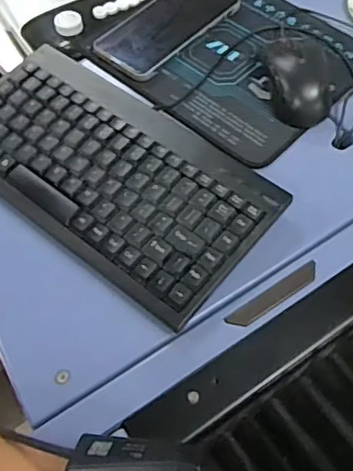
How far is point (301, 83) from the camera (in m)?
0.523
